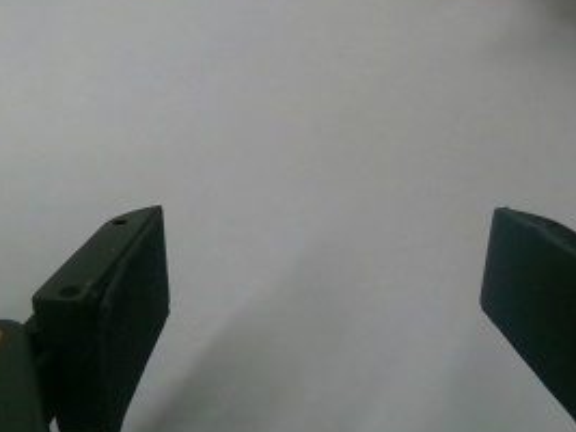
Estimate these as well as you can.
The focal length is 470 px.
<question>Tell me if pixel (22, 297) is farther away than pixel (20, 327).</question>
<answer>yes</answer>
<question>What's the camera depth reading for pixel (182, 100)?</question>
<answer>19.8 centimeters</answer>
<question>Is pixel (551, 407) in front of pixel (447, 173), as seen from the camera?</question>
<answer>yes</answer>
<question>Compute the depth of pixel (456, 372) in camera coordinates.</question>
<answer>14.5 centimeters</answer>
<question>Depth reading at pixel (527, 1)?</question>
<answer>32.9 centimeters</answer>
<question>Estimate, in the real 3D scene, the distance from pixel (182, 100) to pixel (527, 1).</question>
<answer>26.6 centimeters</answer>
